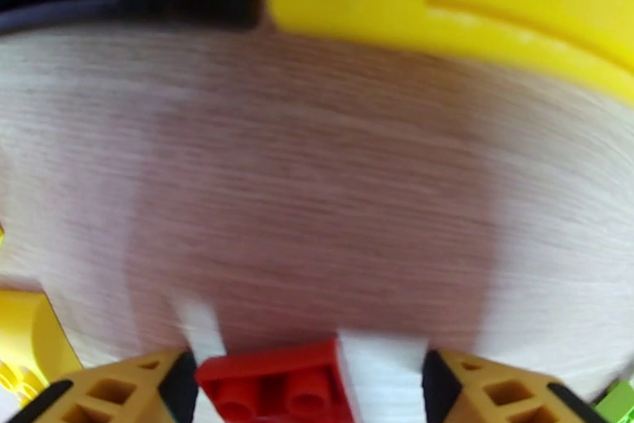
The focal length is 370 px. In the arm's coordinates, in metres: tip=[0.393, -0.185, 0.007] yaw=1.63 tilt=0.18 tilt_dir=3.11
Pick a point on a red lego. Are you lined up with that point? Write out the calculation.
Red lego: pixel (292, 412)
Spot straight below the gripper: (315, 368)
Error right in the image: about -0.005 m
Error up in the image: about 0.011 m (measured in the arm's xy plane; from this camera angle, the point appears below the landing spot)
Image right, in the arm's axes = (cos(yaw), sin(yaw)) = (cos(1.63), sin(1.63)) = (-0.059, 0.998)
Image up, in the arm's axes = (-sin(yaw), cos(yaw)) = (-0.998, -0.059)
Move = error right * image right + error up * image up = -0.005 * (-0.059, 0.998) + 0.011 * (-0.998, -0.059) = (-0.011, -0.006) m
New position = tip + move = (0.393, -0.185) + (-0.011, -0.006) = (0.382, -0.191) m
Distance to move = sqrt((-0.011)^2 + (-0.006)^2) = 0.013 m
Lined up (within 0.02 m)? 0.013 < 0.02, so yes
